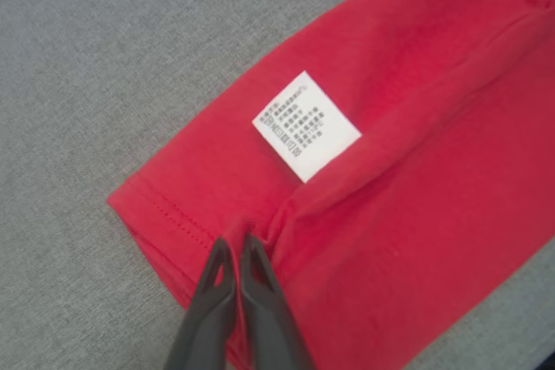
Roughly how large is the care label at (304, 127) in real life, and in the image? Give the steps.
Actual span ≈ 3.2 cm
Endpoints: (276, 95), (332, 159)
Span in pixels = sqrt((332 - 276)^2 + (159 - 95)^2) = 85 px
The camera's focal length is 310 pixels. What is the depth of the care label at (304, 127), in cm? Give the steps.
Distance from the camera = focal length * actual span / span in pixels = 310 * 3.2 / 85 = 11.7 cm
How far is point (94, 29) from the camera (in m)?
0.17
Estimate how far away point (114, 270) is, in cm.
13.7
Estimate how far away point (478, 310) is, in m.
0.12
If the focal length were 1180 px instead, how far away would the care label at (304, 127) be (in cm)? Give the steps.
Distance from the camera = focal length * actual span / span in pixels = 1180 * 3.2 / 85 = 44.4 cm
